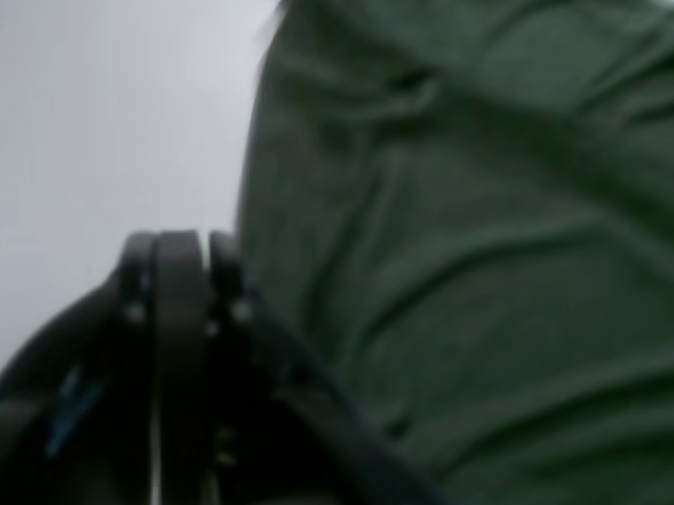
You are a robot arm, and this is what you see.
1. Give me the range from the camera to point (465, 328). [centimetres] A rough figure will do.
31
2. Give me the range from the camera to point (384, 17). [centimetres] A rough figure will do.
35
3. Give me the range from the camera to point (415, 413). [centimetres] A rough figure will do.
28
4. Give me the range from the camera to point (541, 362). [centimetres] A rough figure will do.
32
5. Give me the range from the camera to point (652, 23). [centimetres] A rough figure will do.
45
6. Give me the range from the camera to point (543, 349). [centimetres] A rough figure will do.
32
